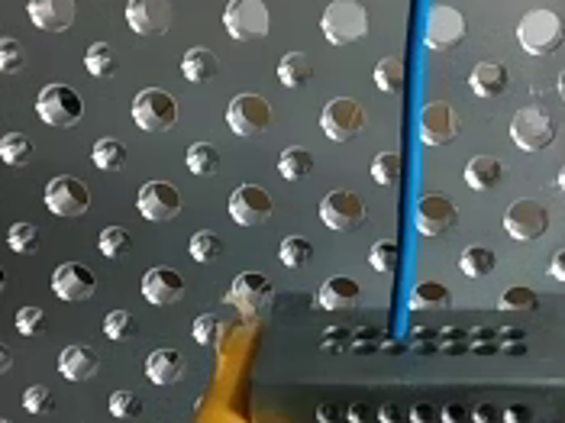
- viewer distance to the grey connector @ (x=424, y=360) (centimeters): 12.2
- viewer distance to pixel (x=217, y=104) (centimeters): 20.9
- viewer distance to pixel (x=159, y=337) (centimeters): 22.8
